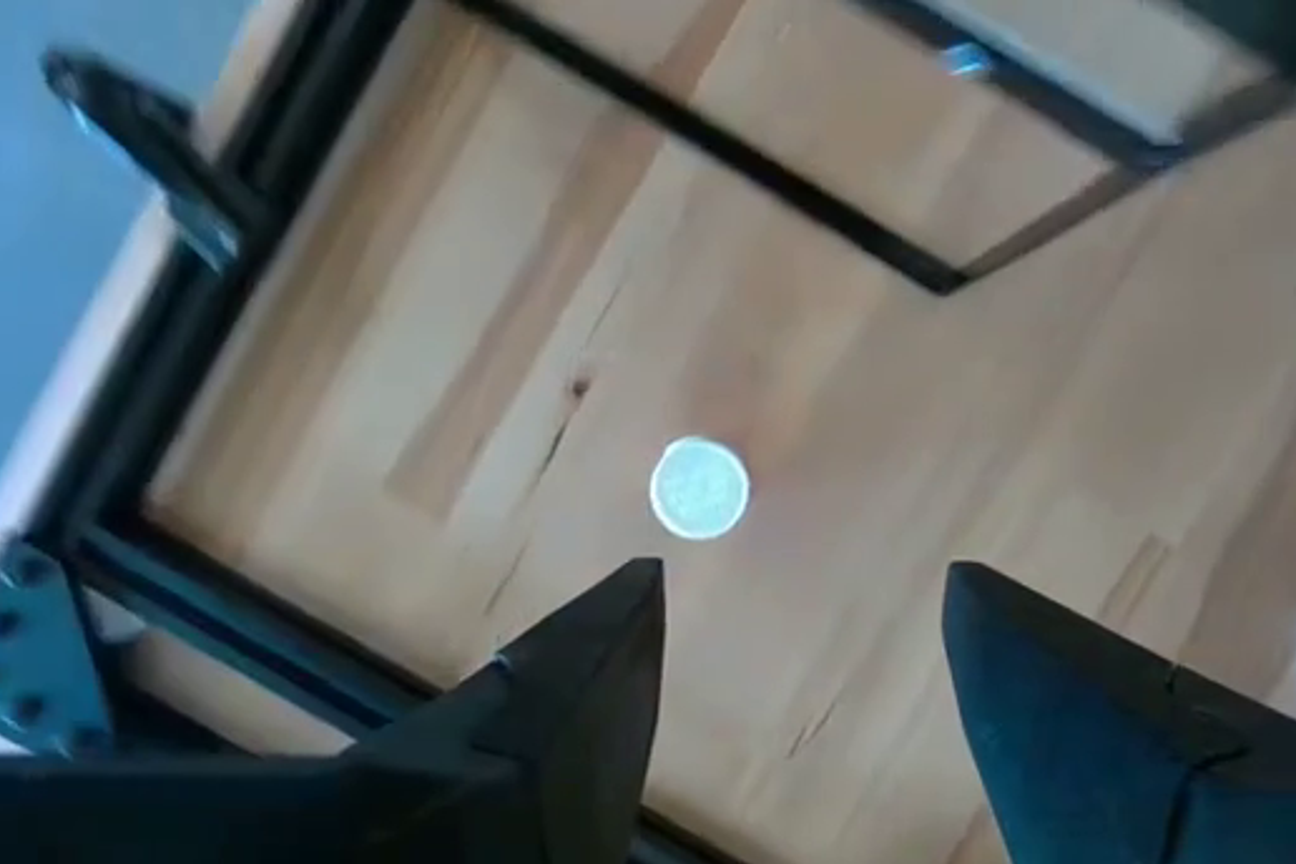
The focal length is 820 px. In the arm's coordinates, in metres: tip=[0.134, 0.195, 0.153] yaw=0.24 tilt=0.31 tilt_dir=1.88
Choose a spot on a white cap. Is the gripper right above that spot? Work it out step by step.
White cap: pixel (699, 475)
Spot straight below the gripper: (789, 493)
Error right in the image ~ -0.026 m
Error up in the image ~ 0.009 m
Image right, in the arm's axes = (cos(yaw), sin(yaw)) = (cos(0.24), sin(0.24)) = (0.971, 0.238)
Image up, in the arm's axes = (-sin(yaw), cos(yaw)) = (-0.238, 0.971)
Move = error right * image right + error up * image up = -0.026 * (0.971, 0.238) + 0.009 * (-0.238, 0.971) = (-0.027, 0.003) m
Target = tip + move = (0.134, 0.195) + (-0.027, 0.003) = (0.107, 0.198) m
Length of the move = sqrt((-0.027)**2 + 0.003**2) = 0.027 m
Lined up (within 0.02 m)? 0.027 >= 0.02, so no
